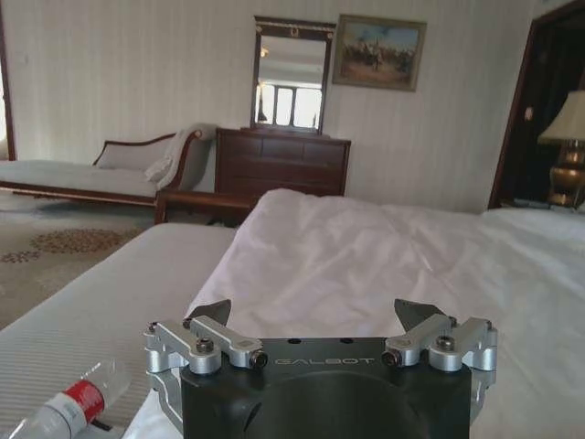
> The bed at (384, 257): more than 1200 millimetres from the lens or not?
No
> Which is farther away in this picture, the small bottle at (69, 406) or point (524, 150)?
Point (524, 150).
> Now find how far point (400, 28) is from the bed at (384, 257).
I get 313.7 centimetres.
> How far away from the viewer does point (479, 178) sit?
Looks like 362.4 centimetres.
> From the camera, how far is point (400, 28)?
329.5 centimetres from the camera.
